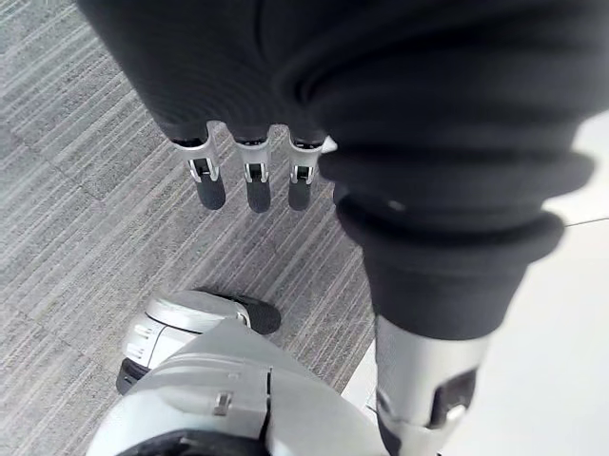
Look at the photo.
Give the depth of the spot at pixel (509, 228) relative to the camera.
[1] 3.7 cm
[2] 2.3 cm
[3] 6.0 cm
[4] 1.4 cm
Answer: [3] 6.0 cm
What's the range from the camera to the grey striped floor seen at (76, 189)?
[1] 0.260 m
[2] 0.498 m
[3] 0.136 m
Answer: [2] 0.498 m
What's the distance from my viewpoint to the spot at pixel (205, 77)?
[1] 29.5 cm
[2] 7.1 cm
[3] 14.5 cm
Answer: [2] 7.1 cm
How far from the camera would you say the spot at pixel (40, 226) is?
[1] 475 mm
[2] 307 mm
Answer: [1] 475 mm
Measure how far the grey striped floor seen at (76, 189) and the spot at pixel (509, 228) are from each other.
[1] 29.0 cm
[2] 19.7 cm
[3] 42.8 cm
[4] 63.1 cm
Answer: [4] 63.1 cm
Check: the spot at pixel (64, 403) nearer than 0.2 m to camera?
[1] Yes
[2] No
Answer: [2] No
